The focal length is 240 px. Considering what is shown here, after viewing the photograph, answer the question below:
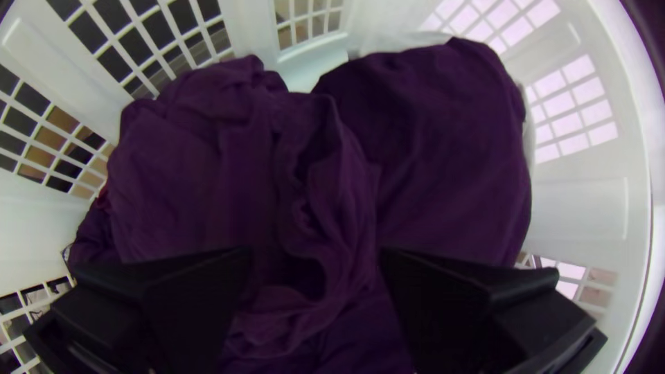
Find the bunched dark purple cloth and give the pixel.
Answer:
[339,181]

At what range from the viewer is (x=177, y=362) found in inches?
1.89
